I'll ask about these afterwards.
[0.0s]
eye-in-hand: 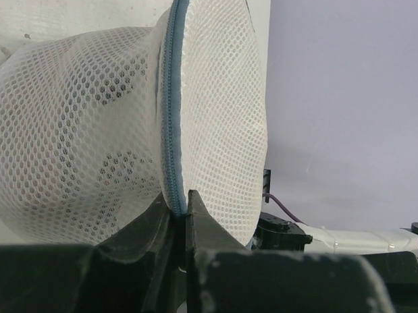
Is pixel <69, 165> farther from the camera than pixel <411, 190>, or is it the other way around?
Pixel <411, 190>
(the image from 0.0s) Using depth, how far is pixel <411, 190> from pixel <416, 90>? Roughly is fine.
21 centimeters
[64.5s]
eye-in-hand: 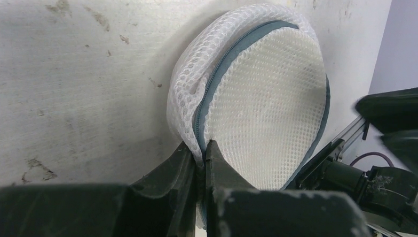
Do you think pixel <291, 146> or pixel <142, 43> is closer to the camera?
Pixel <142, 43>
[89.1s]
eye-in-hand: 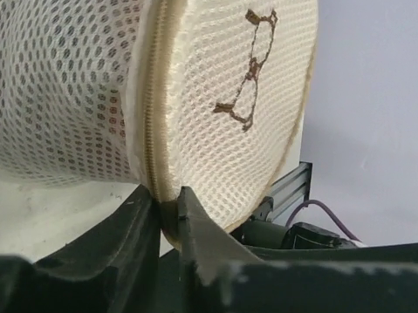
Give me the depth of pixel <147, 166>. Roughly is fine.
12 centimeters
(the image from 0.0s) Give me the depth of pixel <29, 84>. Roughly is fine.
16 centimeters
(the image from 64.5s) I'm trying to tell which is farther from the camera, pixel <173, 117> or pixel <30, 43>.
Pixel <173, 117>
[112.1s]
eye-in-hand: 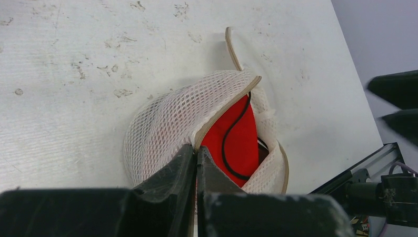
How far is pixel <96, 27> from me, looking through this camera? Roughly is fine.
28 centimeters
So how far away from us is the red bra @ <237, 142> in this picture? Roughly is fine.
25 centimeters
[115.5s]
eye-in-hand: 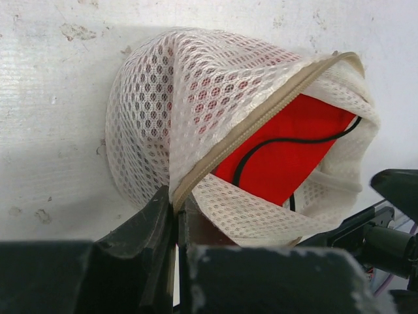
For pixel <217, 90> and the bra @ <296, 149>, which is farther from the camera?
The bra @ <296, 149>
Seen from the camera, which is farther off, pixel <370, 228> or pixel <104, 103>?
Pixel <370, 228>
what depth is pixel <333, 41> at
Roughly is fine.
37 centimeters
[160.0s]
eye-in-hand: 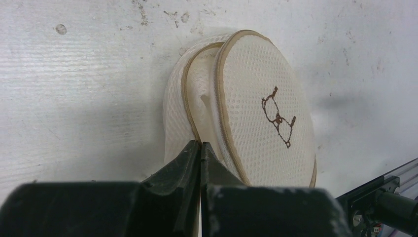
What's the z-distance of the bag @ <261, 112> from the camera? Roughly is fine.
18 centimeters
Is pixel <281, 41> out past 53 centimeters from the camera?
No
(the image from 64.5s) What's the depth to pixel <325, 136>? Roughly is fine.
39 centimeters
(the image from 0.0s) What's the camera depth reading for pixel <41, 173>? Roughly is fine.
14 centimeters
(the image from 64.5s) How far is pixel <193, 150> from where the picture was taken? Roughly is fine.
12 centimeters
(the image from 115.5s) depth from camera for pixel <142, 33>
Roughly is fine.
21 centimeters
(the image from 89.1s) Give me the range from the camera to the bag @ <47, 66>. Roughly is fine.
13 centimeters
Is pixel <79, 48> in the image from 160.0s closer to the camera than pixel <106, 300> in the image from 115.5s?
No
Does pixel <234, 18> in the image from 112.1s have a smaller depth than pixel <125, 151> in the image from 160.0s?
No
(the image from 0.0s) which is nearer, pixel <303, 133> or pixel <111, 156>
Pixel <111, 156>
